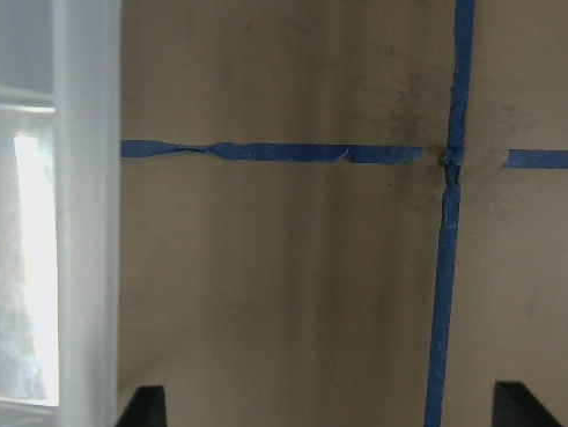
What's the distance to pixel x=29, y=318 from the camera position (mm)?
About 312 mm.
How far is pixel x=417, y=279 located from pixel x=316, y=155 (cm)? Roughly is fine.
roughly 9 cm
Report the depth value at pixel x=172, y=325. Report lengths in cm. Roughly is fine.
Approximately 33 cm.
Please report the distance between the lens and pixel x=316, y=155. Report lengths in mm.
The camera is 299 mm from pixel x=316, y=155.
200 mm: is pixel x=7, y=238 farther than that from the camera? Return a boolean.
True
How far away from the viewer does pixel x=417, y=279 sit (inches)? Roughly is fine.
Estimated at 12 in.
